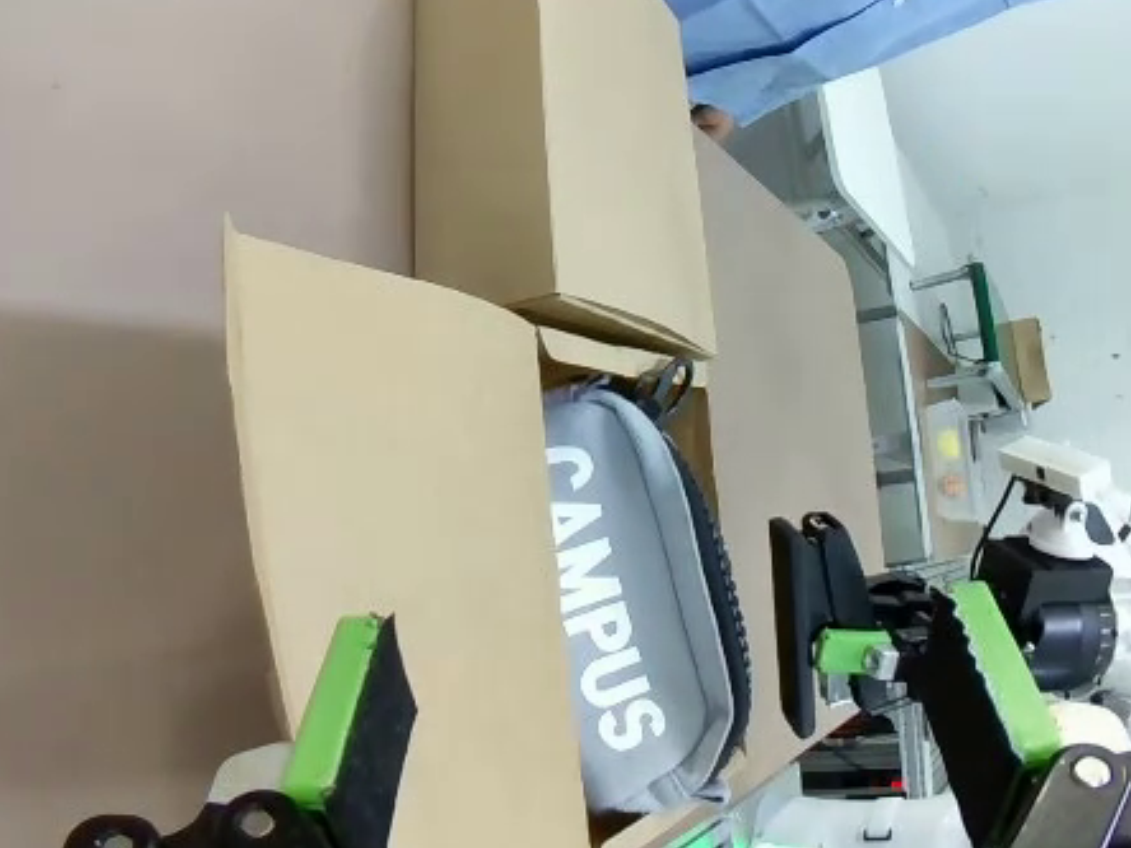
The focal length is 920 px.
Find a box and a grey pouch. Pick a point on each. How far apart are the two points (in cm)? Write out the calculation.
Box: pixel (556, 197), depth ~ 42.2 cm
Grey pouch: pixel (648, 589), depth ~ 40.8 cm
Gap in the image plane ~ 18.4 cm
Depth gap = 42.2 - 40.8 = 1.4 cm
Total distance = sqrt(gap in the image plane**2 + depth gap**2) = sqrt(18.4**2 + 1.4**2) = 18.5 cm
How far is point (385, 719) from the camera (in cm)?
12.2
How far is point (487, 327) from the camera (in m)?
0.349
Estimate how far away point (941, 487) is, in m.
2.207
